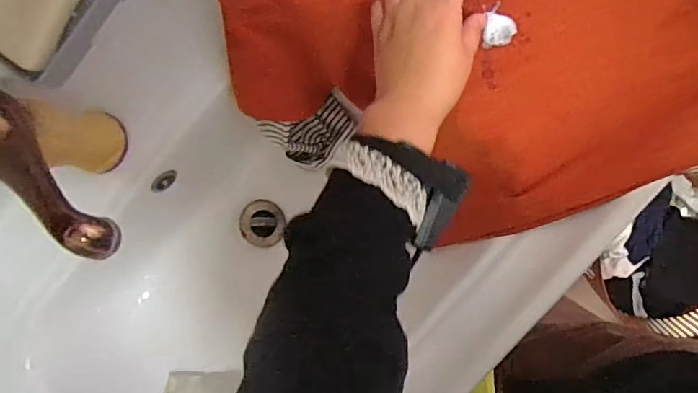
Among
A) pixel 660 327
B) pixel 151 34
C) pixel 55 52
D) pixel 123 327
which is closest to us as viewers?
pixel 55 52

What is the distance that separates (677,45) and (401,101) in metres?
0.243

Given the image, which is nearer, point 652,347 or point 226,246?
point 652,347

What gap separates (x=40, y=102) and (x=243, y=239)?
0.981 feet

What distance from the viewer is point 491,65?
17.38 inches

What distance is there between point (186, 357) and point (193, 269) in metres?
0.114

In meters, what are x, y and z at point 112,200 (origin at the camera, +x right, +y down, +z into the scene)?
(-0.243, 0.004, 0.533)

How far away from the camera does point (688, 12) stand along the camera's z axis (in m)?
0.379

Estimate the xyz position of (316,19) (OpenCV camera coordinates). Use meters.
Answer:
(-0.029, -0.165, 0.459)

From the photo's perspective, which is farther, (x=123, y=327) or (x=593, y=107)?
(x=123, y=327)

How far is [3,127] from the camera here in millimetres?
375

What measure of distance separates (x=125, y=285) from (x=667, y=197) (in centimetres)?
111.8

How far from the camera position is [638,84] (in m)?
0.402

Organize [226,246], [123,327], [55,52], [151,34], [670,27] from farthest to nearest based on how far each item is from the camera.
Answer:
[226,246] → [123,327] → [151,34] → [670,27] → [55,52]

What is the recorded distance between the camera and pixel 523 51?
0.435 m

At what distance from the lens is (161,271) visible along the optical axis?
0.615 metres

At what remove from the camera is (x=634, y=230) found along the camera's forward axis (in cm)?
104.8

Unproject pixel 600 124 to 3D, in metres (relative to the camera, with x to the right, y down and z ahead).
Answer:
(0.220, -0.063, 0.415)

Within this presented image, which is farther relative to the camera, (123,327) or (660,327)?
(660,327)

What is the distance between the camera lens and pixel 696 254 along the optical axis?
3.608 ft

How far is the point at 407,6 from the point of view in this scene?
0.368m

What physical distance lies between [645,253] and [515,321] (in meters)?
0.826

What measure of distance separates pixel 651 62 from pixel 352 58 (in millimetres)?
269
